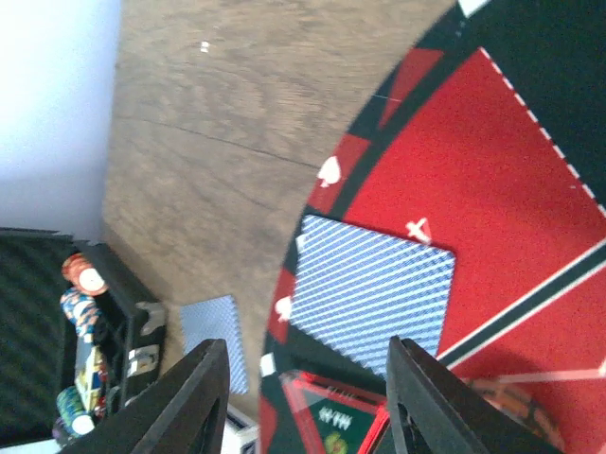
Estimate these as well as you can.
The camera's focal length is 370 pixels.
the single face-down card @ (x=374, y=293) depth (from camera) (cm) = 17
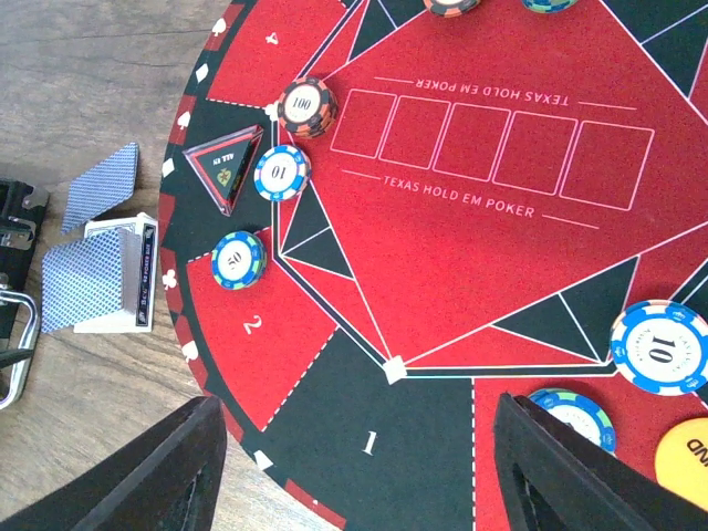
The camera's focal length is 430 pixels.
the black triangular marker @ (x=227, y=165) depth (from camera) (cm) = 32
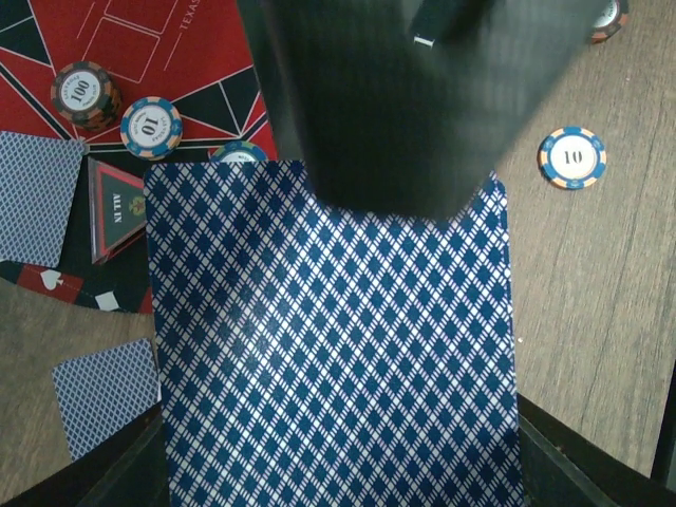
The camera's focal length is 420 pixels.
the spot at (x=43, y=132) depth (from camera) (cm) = 28
